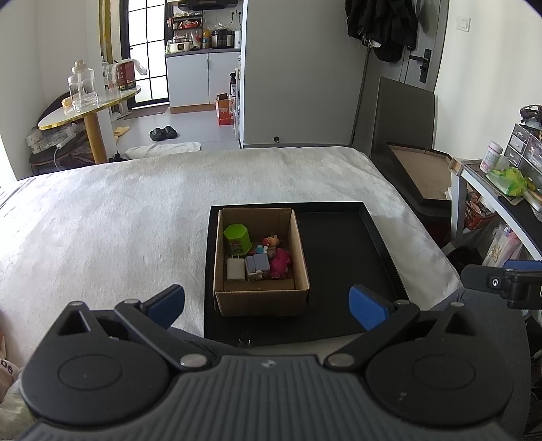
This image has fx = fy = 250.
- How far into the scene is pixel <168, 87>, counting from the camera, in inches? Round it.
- 94 inches
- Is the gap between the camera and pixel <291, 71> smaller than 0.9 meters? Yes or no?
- No
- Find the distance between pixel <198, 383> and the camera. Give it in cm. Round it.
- 5 centimeters
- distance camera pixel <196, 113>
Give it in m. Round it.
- 2.60 meters
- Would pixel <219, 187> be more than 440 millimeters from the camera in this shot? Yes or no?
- Yes
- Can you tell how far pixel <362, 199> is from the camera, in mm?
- 742 millimeters
